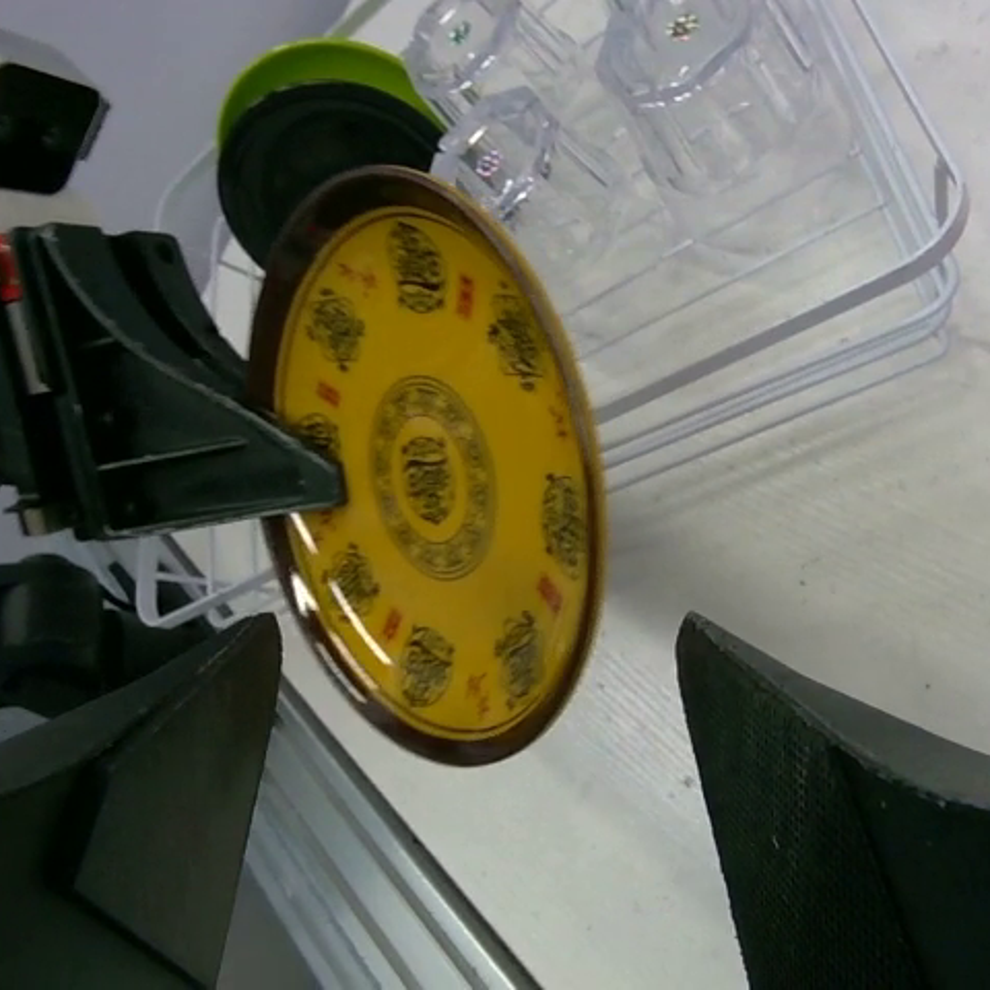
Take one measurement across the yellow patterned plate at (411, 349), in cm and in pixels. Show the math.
Physical size ≈ 14.4 cm
Opposite edges: (398, 169), (460, 764)
Size in pixels = √((460 − 398)² + (764 − 169)²) = 598 px
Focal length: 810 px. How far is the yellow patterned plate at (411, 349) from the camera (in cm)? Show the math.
Distance = focal length × physical size ÷ size in pixels = 810 × 14.4 ÷ 598 = 19.5 cm
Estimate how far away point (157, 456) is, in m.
0.26
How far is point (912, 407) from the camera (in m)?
0.32
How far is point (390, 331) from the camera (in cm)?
21.6
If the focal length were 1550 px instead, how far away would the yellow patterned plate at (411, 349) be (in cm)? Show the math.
Distance = focal length × physical size ÷ size in pixels = 1550 × 14.4 ÷ 598 = 37.3 cm
